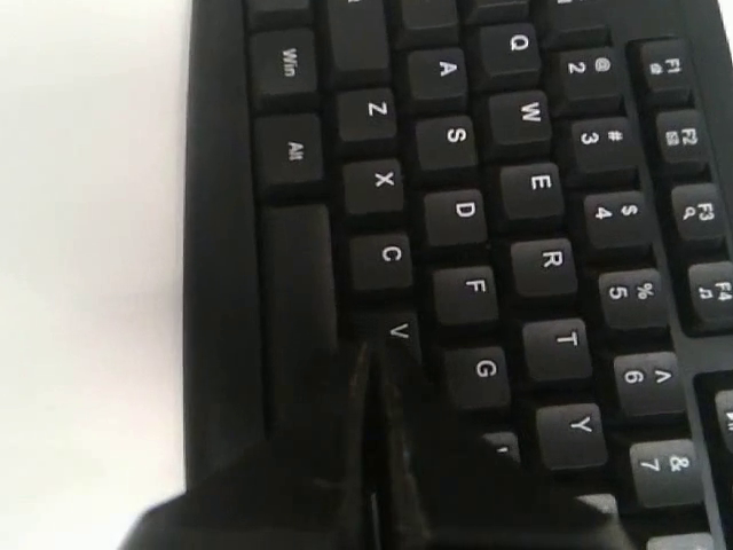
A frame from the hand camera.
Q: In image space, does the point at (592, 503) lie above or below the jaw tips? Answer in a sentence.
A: The point at (592, 503) appears below the jaw tips in the picture.
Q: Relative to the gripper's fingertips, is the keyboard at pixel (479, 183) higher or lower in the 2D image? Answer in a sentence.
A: In the 2D image, the keyboard at pixel (479, 183) appears higher than the gripper's fingertips.
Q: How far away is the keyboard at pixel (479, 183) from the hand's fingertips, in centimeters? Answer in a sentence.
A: The keyboard is 6.0 centimeters away.
